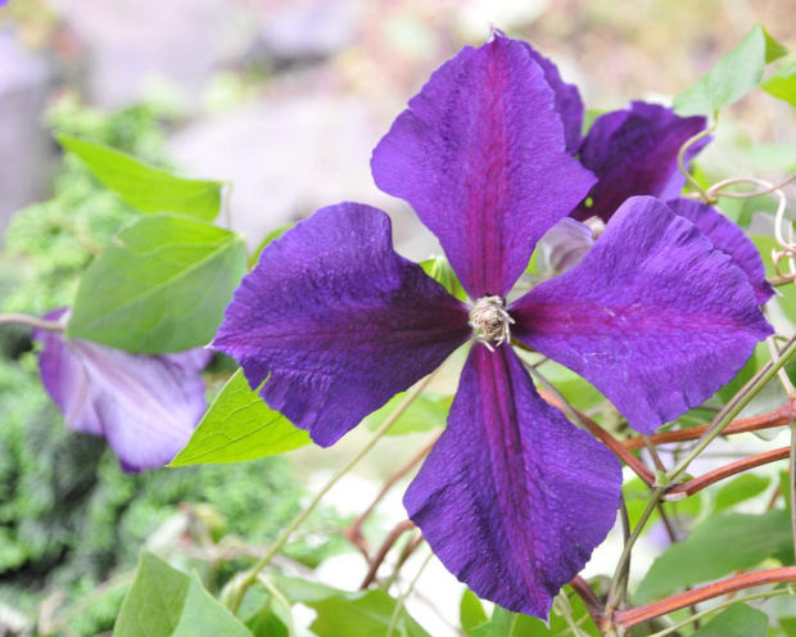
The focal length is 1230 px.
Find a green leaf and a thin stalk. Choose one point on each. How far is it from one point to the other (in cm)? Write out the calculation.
Green leaf: pixel (159, 285), depth ≈ 32.4 cm
Thin stalk: pixel (324, 492), depth ≈ 29.5 cm
Difference across the image ≈ 6.8 cm
Depth difference = 32.4 - 29.5 = 2.9 cm
Distance = √(difference across the image² + depth difference²) = √(6.8² + 2.9²) = 7.4 cm
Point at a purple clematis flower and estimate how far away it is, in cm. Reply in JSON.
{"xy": [408, 326], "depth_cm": 26.1}
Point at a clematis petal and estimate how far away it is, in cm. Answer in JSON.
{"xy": [514, 488], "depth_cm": 25.3}
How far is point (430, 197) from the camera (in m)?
0.260
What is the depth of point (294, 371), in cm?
24.6
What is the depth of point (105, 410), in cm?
34.9
